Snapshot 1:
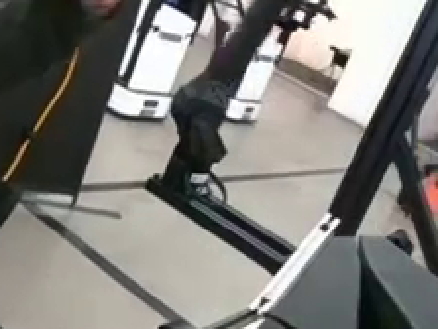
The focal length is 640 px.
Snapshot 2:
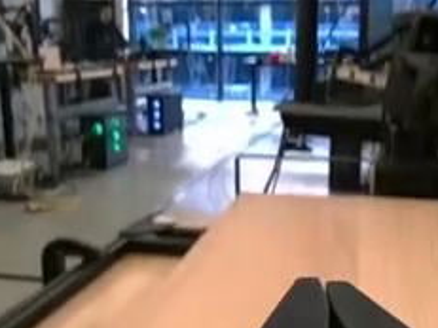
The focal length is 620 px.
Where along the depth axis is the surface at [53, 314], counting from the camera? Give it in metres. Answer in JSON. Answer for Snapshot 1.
{"value_m": 1.89}
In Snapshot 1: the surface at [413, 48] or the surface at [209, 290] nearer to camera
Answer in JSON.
{"value": "surface at [413, 48]"}
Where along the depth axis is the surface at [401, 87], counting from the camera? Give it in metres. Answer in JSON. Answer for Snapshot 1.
{"value_m": 0.70}
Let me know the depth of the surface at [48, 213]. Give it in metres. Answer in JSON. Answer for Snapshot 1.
{"value_m": 2.45}
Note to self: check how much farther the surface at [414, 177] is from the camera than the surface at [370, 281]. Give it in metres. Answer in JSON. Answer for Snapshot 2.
{"value_m": 0.37}
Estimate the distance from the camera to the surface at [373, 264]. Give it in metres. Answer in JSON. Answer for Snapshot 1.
{"value_m": 0.09}
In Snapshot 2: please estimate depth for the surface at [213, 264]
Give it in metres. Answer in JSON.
{"value_m": 0.37}
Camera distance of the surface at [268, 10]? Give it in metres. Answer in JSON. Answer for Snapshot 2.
{"value_m": 5.20}
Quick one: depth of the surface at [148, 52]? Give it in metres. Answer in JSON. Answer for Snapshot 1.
{"value_m": 3.46}
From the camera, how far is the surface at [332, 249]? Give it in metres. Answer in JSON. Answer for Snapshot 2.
{"value_m": 0.39}
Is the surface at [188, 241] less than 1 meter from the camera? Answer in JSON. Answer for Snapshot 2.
{"value": true}
